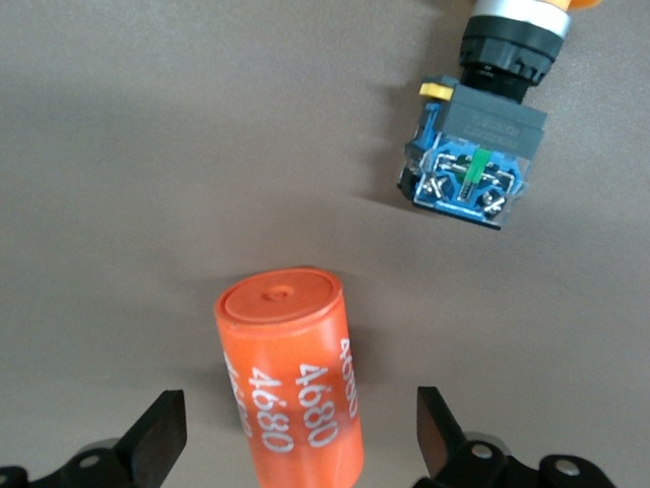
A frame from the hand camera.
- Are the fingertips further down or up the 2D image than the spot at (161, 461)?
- up
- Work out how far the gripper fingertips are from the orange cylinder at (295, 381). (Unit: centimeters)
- about 4.0 centimeters
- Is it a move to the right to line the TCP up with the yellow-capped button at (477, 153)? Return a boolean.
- true
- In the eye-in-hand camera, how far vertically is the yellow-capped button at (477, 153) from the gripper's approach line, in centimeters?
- 9.6 centimeters up
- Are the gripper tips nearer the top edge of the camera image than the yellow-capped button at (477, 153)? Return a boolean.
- false
